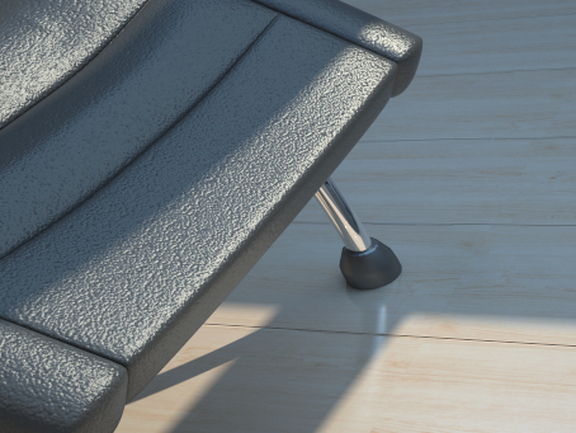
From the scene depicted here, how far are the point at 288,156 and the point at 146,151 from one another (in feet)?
0.39

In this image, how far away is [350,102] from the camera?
1028 mm

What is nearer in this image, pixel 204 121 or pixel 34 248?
pixel 34 248

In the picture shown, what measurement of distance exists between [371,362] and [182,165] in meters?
0.43

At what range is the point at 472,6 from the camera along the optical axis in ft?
7.31

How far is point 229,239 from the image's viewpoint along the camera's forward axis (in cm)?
86

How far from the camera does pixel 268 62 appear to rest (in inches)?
42.1

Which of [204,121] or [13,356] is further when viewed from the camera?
[204,121]

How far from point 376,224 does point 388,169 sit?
164 millimetres

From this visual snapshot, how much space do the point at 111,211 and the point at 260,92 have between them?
220 mm

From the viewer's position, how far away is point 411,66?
1.11 m

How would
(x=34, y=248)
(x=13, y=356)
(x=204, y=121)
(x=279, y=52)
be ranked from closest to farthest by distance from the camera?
(x=13, y=356) → (x=34, y=248) → (x=204, y=121) → (x=279, y=52)

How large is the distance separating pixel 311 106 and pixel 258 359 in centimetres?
41

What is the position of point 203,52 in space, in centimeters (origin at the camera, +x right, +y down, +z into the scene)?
(-8, -15, 107)

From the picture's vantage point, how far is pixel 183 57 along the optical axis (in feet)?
3.47

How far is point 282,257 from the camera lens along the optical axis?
1532mm

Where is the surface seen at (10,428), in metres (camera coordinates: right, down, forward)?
(-0.17, 0.13, 0.70)

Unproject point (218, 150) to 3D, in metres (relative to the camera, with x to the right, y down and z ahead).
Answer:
(-0.06, -0.06, 0.96)

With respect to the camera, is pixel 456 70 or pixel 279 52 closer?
pixel 279 52

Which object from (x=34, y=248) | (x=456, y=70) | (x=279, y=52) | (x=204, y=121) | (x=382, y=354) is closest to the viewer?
(x=34, y=248)

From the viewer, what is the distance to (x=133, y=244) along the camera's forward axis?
2.77ft

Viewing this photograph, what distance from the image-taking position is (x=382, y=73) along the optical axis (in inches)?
42.2

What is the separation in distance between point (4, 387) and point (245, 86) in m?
0.43
